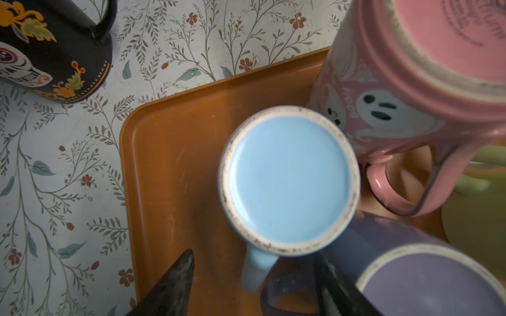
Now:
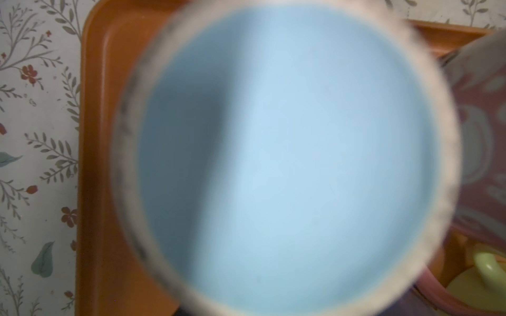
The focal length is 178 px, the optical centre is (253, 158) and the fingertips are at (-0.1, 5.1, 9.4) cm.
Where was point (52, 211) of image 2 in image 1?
[111, 278]
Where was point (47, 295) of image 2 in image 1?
out of view
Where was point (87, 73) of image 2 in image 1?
[125, 163]
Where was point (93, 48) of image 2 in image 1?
[126, 147]
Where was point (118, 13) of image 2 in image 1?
[137, 120]
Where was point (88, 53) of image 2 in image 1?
[124, 151]
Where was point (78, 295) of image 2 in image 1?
out of view
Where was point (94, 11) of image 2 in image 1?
[124, 125]
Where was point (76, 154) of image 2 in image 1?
[125, 223]
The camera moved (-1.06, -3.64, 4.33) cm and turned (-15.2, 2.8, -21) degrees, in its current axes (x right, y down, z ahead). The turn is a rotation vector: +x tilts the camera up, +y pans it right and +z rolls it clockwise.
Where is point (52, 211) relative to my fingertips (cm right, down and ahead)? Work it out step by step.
Match in image 1: (111, 278)
Lens distortion: small, but non-square pixels can throw off triangulation
Estimated depth ≈ 14.6 cm
Right of the camera ≈ -16.6 cm
Down from the camera ≈ 4.1 cm
Offset = (right, down, depth) - fingertips = (-16.6, 4.1, 14.6) - (-0.1, 5.1, 9.4) = (-16.5, -1.0, 5.2) cm
Would the fingertips close on that exact spot? no
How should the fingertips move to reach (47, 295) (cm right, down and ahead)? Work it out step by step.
Match in image 1: out of view, so can't triangulate
Estimated depth ≈ 15.3 cm
Right of the camera ≈ -17.8 cm
Down from the camera ≈ 11.1 cm
Offset = (right, down, depth) - fingertips = (-17.8, 11.1, 15.3) - (-0.1, 5.1, 9.4) = (-17.7, 6.0, 5.9) cm
Would the fingertips close on that exact spot? no
